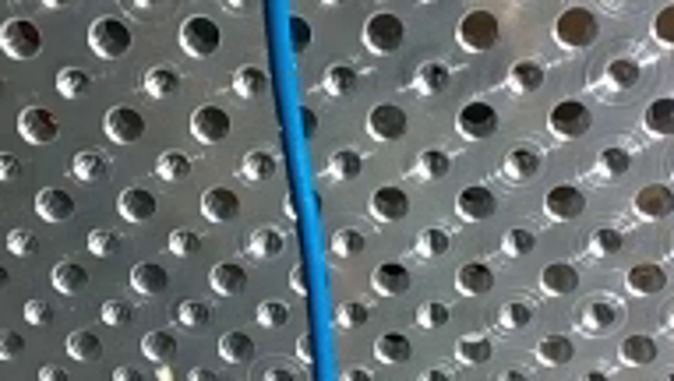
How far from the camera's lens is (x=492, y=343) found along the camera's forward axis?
26.1cm

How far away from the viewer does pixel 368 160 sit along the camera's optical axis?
0.244m

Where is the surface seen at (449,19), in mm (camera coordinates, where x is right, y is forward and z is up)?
(24, 229, 36)

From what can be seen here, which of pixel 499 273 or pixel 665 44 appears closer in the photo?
pixel 665 44

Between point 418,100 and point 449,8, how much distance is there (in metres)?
0.021

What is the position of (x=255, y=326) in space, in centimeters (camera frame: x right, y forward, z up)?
(-2.0, 26.5, -3.4)

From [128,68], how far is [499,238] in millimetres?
93

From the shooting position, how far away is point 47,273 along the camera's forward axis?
264mm

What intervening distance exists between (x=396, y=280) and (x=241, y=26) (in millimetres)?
72

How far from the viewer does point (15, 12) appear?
0.777 ft

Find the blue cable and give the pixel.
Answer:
(301,142)

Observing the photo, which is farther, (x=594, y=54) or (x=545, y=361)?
(x=545, y=361)

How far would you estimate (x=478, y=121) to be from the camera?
0.799ft

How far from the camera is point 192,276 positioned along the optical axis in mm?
260

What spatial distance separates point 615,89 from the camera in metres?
0.232

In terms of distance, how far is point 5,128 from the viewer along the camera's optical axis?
9.77 inches

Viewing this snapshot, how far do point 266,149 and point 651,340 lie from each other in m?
0.104
